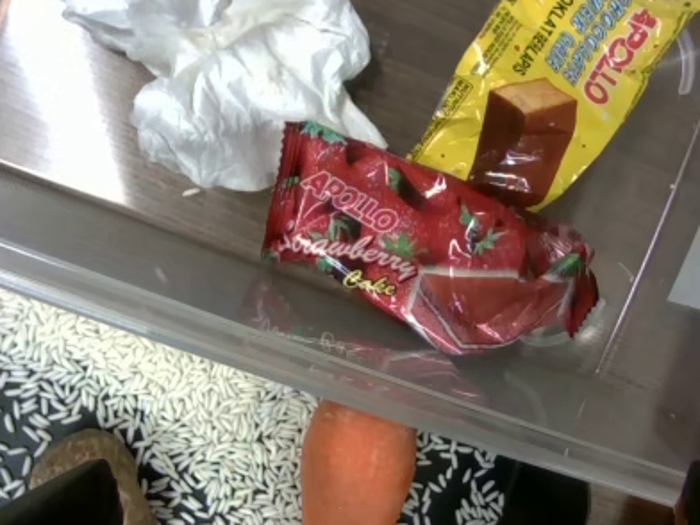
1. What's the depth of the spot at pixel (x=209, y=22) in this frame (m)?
about 0.161 m
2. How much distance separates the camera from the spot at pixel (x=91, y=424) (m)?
about 0.212 m
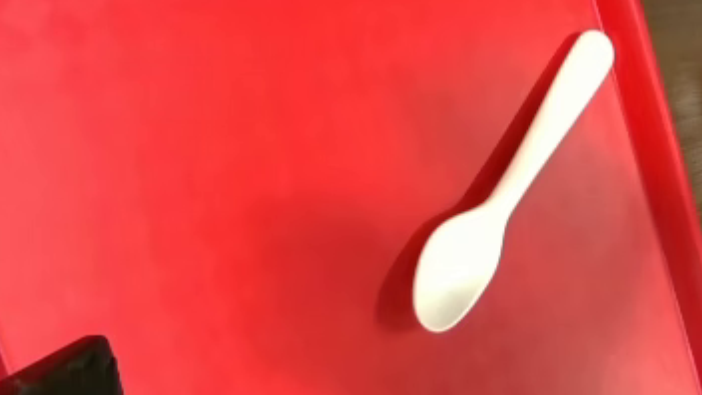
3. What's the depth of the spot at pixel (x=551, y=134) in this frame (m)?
about 0.273 m
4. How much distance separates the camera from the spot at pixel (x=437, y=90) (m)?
about 0.269 m
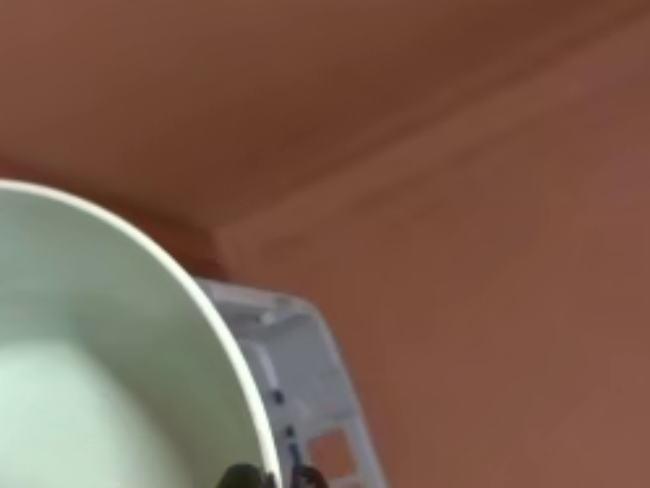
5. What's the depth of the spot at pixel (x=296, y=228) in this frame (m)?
about 0.625 m
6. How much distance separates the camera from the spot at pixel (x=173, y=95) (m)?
about 0.466 m
